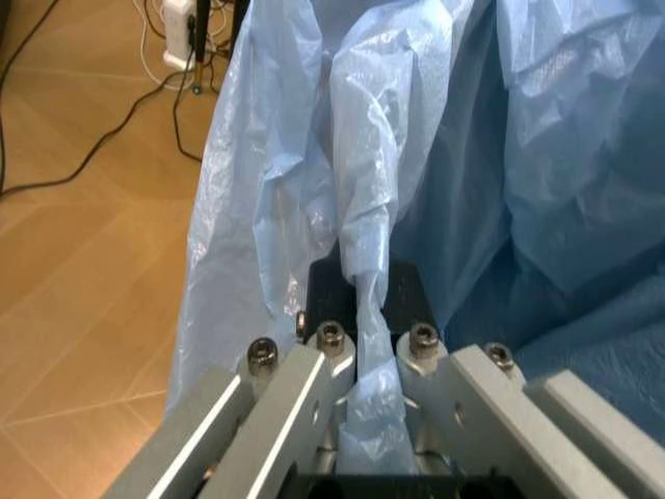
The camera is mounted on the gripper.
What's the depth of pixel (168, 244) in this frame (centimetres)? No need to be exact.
85 centimeters or so.
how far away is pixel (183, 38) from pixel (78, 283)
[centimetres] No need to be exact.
About 66 centimeters, straight-line.
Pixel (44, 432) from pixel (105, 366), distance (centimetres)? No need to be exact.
12 centimeters
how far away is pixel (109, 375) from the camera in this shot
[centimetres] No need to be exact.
It's roughly 68 centimeters from the lens.
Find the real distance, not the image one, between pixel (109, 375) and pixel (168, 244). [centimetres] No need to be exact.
It comes to 26 centimeters.
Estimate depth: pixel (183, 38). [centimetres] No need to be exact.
107 centimeters.
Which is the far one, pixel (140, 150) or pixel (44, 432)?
Pixel (140, 150).
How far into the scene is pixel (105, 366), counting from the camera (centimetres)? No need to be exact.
Approximately 69 centimeters.
